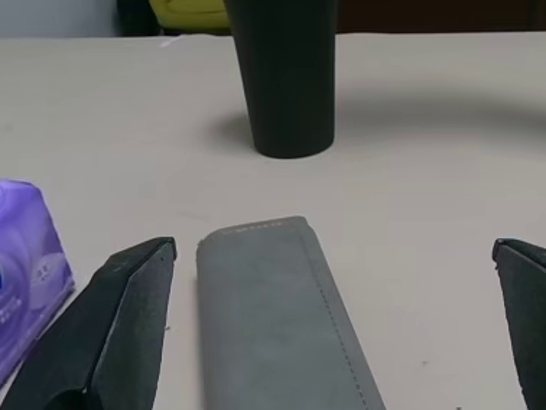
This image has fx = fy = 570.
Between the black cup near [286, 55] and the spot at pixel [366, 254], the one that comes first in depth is the spot at pixel [366, 254].
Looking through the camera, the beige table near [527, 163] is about 36 cm away.
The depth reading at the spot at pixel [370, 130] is 44 cm.
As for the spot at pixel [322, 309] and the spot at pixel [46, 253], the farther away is the spot at pixel [46, 253].
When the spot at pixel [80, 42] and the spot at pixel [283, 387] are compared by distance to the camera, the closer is the spot at pixel [283, 387].
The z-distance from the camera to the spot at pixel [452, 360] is 22 cm.
